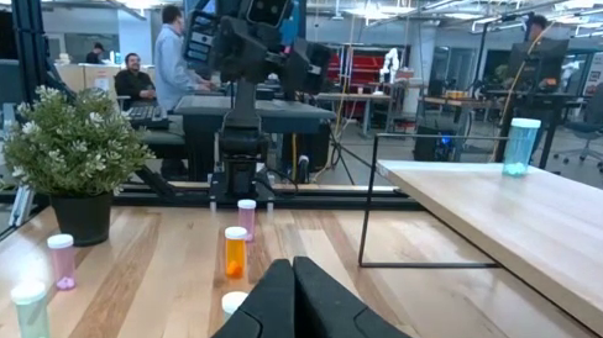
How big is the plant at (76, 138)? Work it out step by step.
Physical size ~ 15.9 cm
Endpoints: (26, 184), (114, 105)
Size in the image = sqrt((114 - 26)**2 + (184 - 105)**2) = 118 px
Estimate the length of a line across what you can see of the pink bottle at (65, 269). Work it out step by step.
Physical size ~ 7.0 cm
Endpoints: (59, 234), (69, 289)
Size in the image = sqrt((69 - 59)**2 + (289 - 234)**2) = 56 px
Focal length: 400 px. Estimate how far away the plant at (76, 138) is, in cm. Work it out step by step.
Depth = focal length * physical size / size in the image = 400 * 15.9 / 118 = 53.9 cm
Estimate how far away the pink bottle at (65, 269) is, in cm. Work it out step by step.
Depth = focal length * physical size / size in the image = 400 * 7.0 / 56 = 50.0 cm
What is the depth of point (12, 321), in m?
0.419
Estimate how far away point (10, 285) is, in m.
0.487
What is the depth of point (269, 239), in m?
0.652
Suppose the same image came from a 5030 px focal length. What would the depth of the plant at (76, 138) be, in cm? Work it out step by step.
Depth = focal length * physical size / size in the image = 5030 * 15.9 / 118 = 677.8 cm
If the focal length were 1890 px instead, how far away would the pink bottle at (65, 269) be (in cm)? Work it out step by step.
Depth = focal length * physical size / size in the image = 1890 * 7.0 / 56 = 236.2 cm
